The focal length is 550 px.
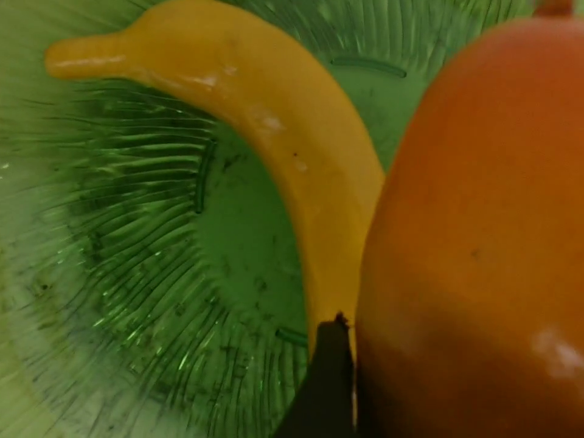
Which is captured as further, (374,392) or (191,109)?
(191,109)

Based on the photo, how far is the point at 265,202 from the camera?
0.201 metres

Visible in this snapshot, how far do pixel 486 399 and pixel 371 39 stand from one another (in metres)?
0.160

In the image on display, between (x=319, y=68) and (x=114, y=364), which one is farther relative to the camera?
(x=114, y=364)

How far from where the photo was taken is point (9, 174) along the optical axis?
0.179m

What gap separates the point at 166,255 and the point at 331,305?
0.083m

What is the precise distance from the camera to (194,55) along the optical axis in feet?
0.479

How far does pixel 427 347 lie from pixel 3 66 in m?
0.159

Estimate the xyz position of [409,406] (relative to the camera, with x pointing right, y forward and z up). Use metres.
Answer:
(0.018, 0.084, -0.028)

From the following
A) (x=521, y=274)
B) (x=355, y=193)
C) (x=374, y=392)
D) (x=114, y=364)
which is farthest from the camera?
(x=114, y=364)

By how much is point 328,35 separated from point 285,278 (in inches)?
3.59

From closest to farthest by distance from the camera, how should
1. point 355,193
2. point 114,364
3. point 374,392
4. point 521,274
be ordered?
point 521,274 → point 374,392 → point 355,193 → point 114,364

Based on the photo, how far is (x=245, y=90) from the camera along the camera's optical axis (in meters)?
0.142

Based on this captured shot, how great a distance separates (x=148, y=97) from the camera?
194 mm

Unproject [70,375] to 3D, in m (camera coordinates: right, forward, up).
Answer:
(-0.073, 0.181, -0.052)

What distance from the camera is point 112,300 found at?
0.194 meters

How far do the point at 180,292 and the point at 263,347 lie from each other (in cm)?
3.6

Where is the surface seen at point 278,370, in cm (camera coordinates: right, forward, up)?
(-0.5, 19.5, -5.4)

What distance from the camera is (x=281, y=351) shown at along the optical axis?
19.6 centimetres

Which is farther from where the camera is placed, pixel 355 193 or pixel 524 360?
pixel 355 193

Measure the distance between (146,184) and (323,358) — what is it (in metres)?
0.125

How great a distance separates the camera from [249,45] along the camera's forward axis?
0.466 feet

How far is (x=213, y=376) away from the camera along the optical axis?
19.6 cm
